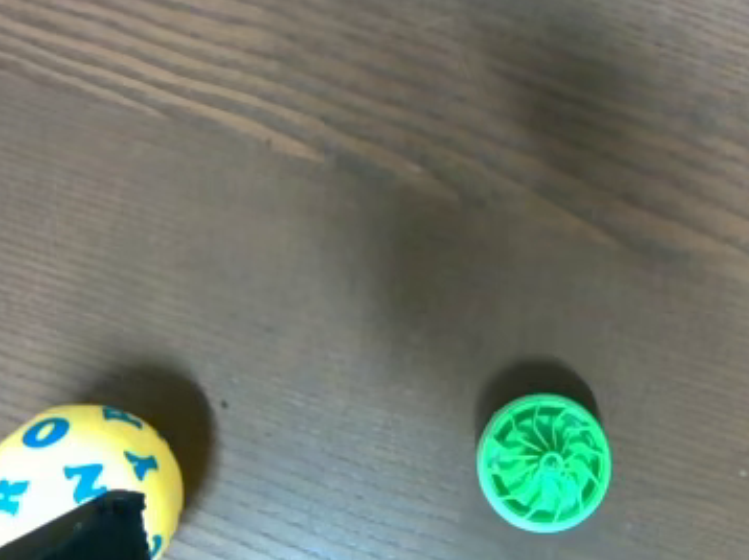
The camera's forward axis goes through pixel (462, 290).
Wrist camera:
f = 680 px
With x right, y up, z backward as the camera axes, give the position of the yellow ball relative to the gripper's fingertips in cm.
-12.2, -1.9, -12.4

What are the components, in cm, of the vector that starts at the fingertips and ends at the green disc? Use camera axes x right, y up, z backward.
3.2, -2.9, -16.2

